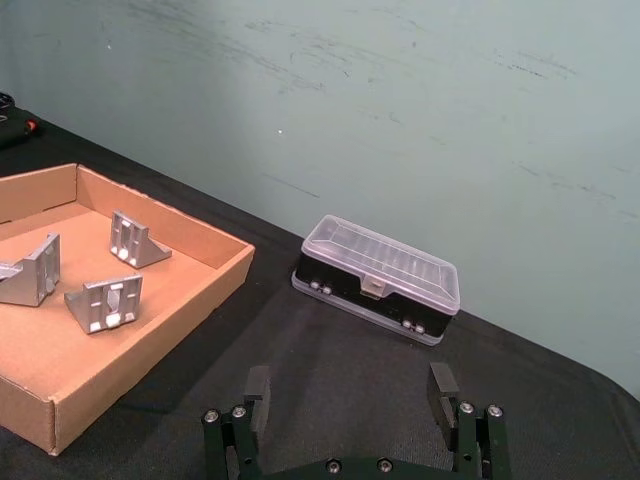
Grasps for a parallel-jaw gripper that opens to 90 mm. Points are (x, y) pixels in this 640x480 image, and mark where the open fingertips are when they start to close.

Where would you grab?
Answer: [[46, 335], [152, 291]]

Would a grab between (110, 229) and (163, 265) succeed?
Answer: Yes

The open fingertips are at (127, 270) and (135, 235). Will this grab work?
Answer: Yes

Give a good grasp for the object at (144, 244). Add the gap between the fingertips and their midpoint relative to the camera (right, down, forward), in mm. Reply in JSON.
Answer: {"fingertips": [[98, 240], [167, 261]], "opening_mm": 59, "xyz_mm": [-158, 8, 332]}

